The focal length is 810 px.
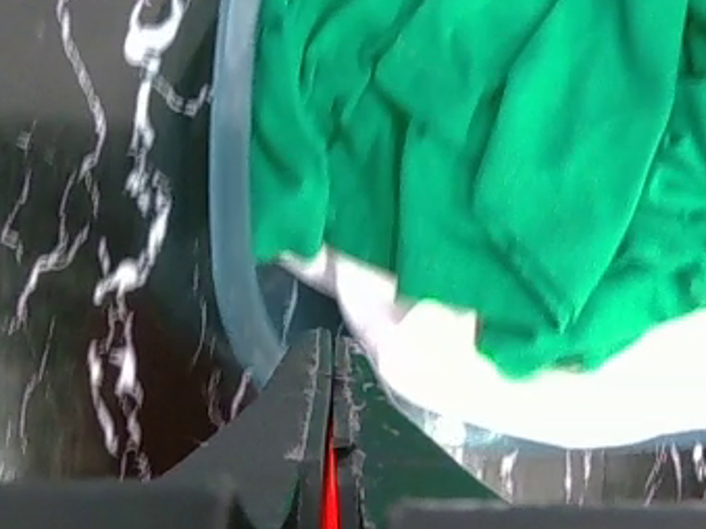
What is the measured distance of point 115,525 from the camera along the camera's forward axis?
0.109 feet

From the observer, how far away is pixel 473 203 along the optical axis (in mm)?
300

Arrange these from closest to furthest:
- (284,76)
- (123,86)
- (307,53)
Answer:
(284,76), (307,53), (123,86)

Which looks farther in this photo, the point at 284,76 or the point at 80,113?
the point at 80,113

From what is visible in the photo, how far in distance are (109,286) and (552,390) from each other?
18.5 cm

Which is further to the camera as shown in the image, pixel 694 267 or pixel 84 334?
pixel 84 334

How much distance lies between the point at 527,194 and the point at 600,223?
2.7 cm

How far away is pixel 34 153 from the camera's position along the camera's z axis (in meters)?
0.323

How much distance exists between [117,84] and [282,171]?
0.309 ft

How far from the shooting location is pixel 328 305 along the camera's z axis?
1.218 ft

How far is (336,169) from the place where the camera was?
0.330m

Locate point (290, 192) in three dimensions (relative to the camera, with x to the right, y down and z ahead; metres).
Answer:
(-0.022, -0.026, 0.290)

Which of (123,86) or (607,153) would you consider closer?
(607,153)

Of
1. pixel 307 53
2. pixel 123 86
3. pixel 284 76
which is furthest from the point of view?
pixel 123 86

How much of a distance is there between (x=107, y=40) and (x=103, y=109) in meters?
0.029

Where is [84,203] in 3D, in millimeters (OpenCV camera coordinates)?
(-110, -25, 331)

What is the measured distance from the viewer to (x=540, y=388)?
322 mm

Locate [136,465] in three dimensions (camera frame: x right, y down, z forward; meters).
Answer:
(-0.091, 0.084, 0.341)

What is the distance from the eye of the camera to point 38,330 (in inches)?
12.78

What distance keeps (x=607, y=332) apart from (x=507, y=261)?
45mm

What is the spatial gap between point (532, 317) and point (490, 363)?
28mm

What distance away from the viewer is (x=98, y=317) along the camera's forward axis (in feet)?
1.097

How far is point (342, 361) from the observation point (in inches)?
4.93
